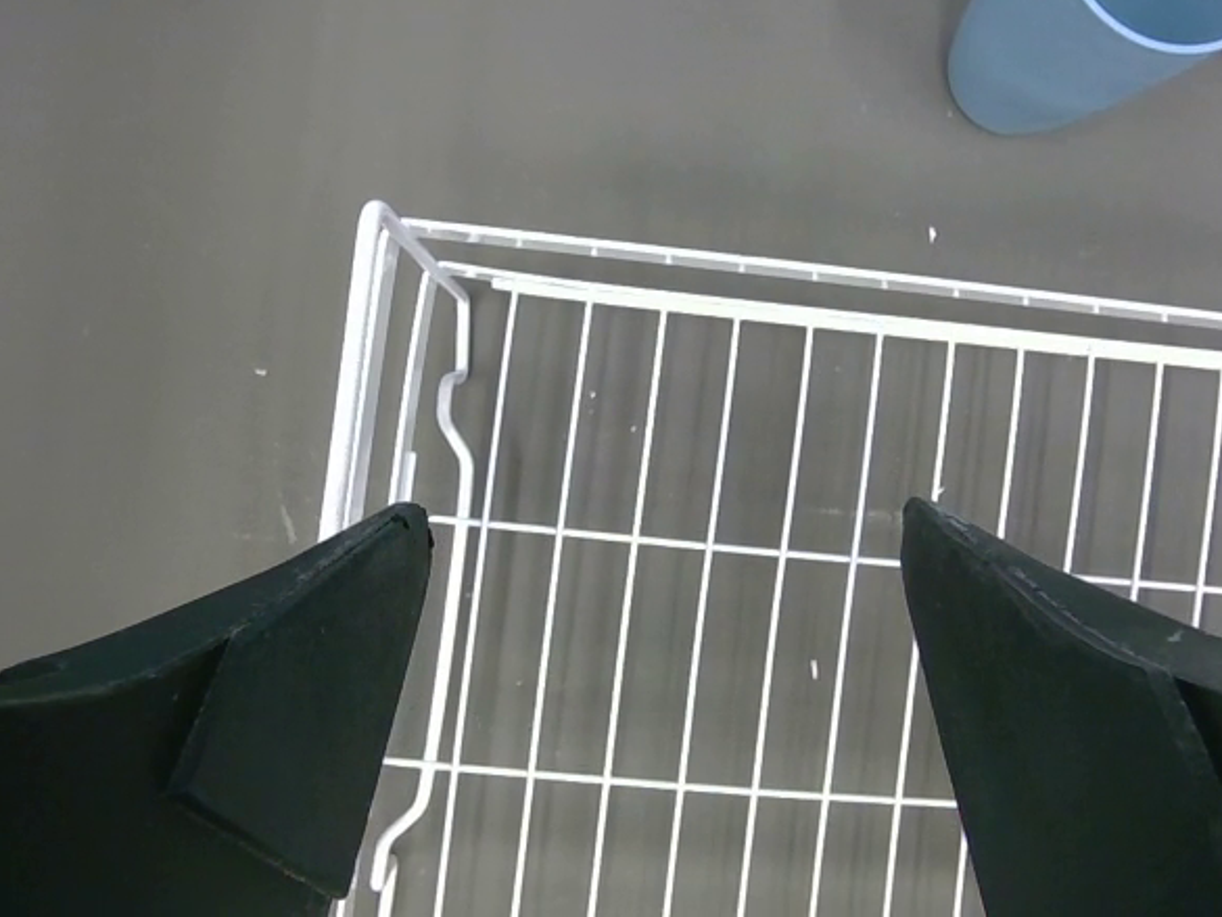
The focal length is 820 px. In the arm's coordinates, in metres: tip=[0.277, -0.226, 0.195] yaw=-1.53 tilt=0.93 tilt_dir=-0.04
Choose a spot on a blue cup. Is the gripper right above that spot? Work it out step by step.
Blue cup: at (1093, 7)
Where the gripper would land: (615, 490)
Gap right in the picture ≈ 0.135 m
Gap up in the picture ≈ 0.145 m
Picture right, in the arm's axes = (cos(yaw), sin(yaw)) = (cos(-1.53), sin(-1.53)) = (0.041, -0.999)
Picture up, in the arm's axes = (-sin(yaw), cos(yaw)) = (0.999, 0.041)
Move = gap right × picture right + gap up × picture up = 0.135 × (0.041, -0.999) + 0.145 × (0.999, 0.041) = (0.150, -0.129) m
Target = tip + move = (0.277, -0.226) + (0.150, -0.129) = (0.427, -0.355) m
Distance to move = √(0.150² + (-0.129)²) = 0.198 m
Lined up (within 0.02 m)? 0.198 ≥ 0.02, so no
